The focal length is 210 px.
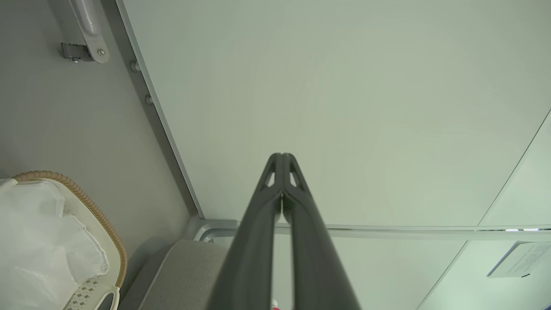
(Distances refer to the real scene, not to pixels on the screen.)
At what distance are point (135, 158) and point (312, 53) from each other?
2.004 feet

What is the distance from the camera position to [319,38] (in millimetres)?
506

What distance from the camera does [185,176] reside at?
31.44 inches

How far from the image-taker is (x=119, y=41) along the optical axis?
1.915 feet

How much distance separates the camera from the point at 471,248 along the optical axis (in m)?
0.817

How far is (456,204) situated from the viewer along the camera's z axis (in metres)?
0.726

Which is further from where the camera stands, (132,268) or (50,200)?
(132,268)

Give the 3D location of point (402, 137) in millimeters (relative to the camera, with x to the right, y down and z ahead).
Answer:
(371, -30, 611)

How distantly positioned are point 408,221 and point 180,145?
903mm

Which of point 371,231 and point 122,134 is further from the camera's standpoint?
point 371,231

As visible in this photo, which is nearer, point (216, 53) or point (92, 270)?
point (92, 270)

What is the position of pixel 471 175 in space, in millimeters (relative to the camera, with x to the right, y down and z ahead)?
(629, 91, 649)

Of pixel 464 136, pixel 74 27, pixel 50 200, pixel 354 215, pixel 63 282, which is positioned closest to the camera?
pixel 50 200

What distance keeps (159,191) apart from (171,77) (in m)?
0.416

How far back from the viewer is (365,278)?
1.021 m

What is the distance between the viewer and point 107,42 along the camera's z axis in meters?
0.545

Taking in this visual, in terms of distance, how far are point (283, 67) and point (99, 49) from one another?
42.9 centimetres

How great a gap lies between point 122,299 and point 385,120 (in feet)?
2.970

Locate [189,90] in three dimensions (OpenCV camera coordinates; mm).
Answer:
(-256, -168, 613)

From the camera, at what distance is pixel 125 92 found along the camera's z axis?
1.998 feet

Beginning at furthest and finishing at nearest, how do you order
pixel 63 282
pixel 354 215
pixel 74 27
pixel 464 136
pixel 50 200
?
pixel 354 215, pixel 464 136, pixel 74 27, pixel 63 282, pixel 50 200

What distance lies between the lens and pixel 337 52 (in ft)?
1.699

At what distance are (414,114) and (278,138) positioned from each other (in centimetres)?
39.3
